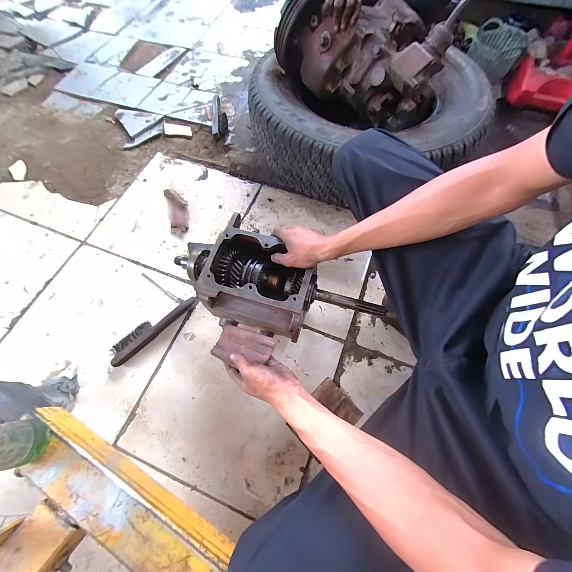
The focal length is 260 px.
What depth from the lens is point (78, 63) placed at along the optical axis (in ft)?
3.62

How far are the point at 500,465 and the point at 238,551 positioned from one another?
322 millimetres

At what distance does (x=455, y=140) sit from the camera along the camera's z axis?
0.65m

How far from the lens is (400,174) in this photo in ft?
1.38

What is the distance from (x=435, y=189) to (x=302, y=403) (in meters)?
0.34

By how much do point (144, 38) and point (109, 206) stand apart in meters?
0.95

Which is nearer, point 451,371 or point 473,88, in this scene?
point 451,371

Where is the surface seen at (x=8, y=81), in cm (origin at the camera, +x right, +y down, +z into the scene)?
(-114.3, -84.3, 108.2)

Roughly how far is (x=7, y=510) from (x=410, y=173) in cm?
98.8

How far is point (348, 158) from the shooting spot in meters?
0.46

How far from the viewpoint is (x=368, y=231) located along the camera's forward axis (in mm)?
411

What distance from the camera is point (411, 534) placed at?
23.8 cm

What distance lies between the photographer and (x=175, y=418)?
1.941 ft

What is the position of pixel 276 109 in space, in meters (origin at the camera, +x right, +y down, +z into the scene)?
(-0.024, -0.467, 0.695)

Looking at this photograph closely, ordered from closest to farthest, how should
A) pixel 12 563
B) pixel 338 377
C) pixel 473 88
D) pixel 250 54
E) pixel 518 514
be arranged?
1. pixel 518 514
2. pixel 12 563
3. pixel 338 377
4. pixel 473 88
5. pixel 250 54

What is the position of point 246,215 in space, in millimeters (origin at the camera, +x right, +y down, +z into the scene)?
(-122, -217, 814)

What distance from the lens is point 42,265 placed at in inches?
29.14

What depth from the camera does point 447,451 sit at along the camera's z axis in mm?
317

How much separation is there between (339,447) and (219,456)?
363 mm

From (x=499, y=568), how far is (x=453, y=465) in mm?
115

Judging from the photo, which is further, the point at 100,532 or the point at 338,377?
the point at 338,377

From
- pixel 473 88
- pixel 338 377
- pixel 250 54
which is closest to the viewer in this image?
pixel 338 377

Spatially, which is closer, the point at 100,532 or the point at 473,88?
the point at 100,532
